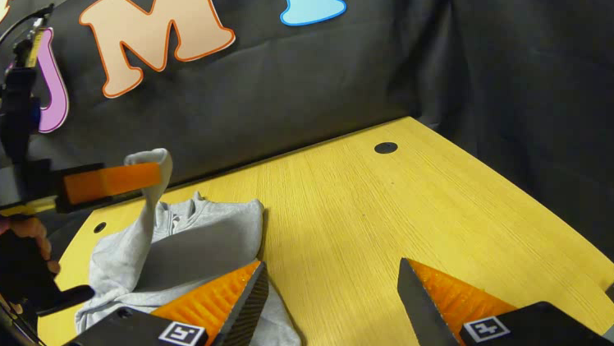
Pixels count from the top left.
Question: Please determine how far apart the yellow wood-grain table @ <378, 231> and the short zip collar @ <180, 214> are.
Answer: approx. 0.428 m

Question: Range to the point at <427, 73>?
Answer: approx. 0.619 m

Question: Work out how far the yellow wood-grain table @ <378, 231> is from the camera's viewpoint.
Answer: approx. 0.360 m

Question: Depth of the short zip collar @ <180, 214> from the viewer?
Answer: approx. 0.542 m

